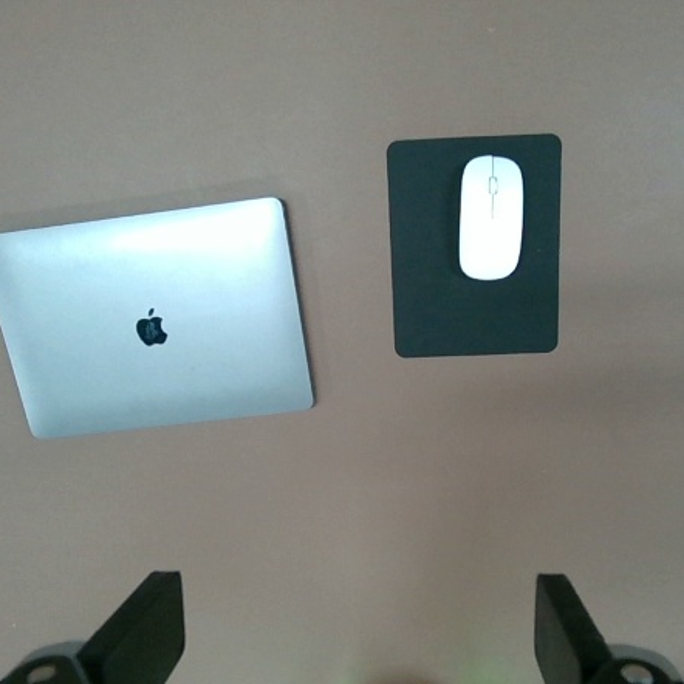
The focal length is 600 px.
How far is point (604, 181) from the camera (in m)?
0.570
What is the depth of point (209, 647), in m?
0.703
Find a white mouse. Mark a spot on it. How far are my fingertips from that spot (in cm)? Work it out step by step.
Where the fingertips would meet: at (358, 604), depth ≈ 16.4 cm
White mouse: at (492, 178), depth ≈ 55.0 cm
Forward = object depth - fingertip depth = 55.0 - 16.4 = 38.6 cm
Right of the fingertips ≈ 9.9 cm
Down from the fingertips ≈ -24.5 cm
Straight-line distance = sqrt(forward^2 + right^2 + down^2) = sqrt(38.6^2 + 9.9^2 + (-24.5)^2) = 46.8 cm
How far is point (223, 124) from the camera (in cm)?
56.2
